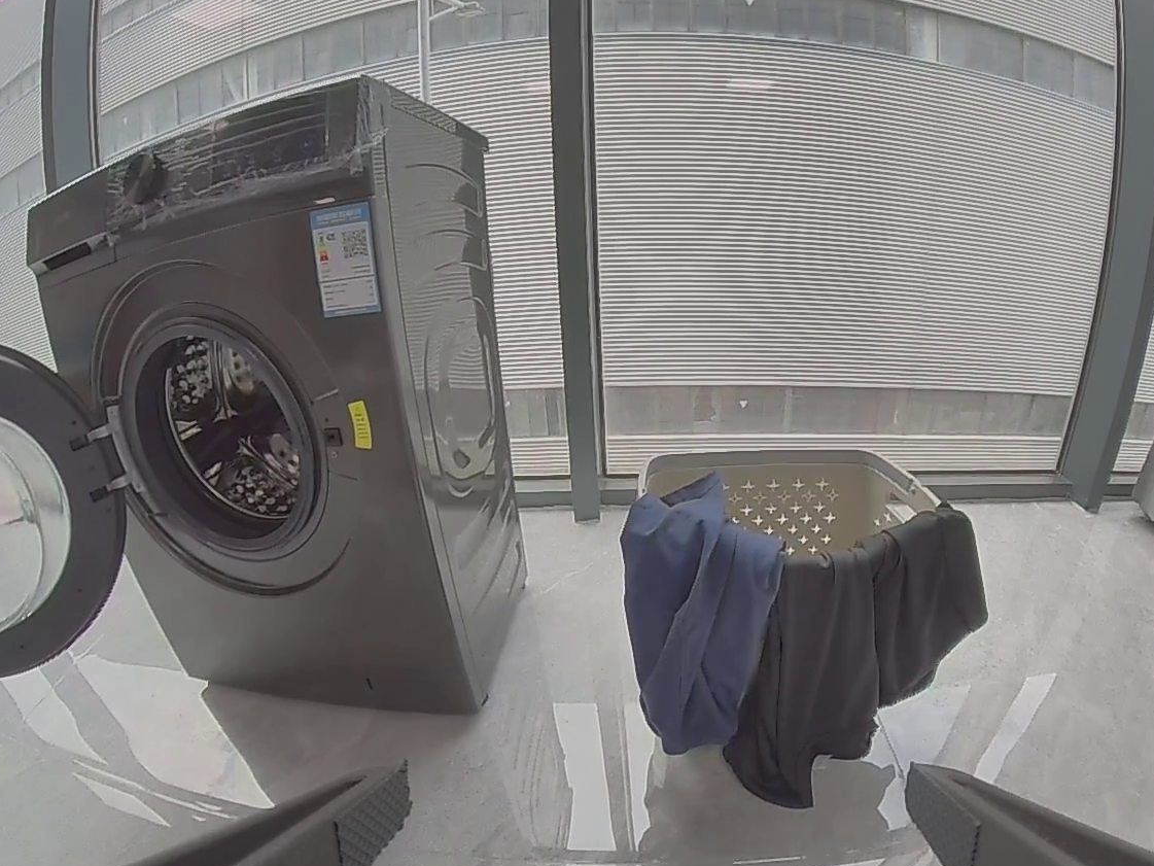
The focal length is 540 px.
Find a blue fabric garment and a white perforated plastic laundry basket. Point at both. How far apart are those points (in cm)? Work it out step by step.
Blue fabric garment: pixel (692, 610), depth ≈ 54.9 cm
White perforated plastic laundry basket: pixel (862, 472), depth ≈ 80.7 cm
Gap across the image ≈ 33.3 cm
Depth gap = 80.7 - 54.9 = 25.8 cm
Total distance = sqrt(gap across the image^2 + depth gap^2) = sqrt(33.3^2 + 25.8^2) = 42.1 cm
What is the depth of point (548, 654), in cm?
92.3
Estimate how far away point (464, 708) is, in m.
0.76
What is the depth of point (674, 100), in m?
1.04
